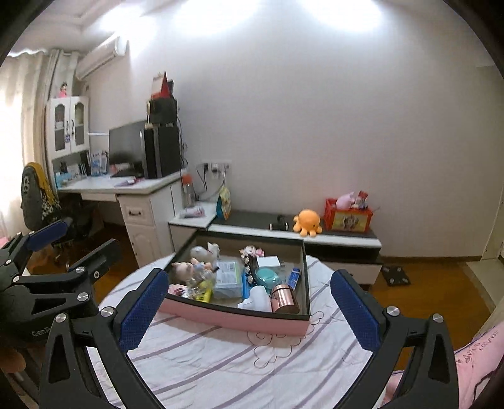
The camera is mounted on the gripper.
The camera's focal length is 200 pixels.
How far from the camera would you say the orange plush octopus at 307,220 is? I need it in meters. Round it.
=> Roughly 1.17 meters.
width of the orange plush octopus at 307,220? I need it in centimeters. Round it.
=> Roughly 16 centimeters.
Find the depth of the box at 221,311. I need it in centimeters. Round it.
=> Roughly 28 centimeters.
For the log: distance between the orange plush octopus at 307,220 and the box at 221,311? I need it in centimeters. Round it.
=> Roughly 100 centimeters.
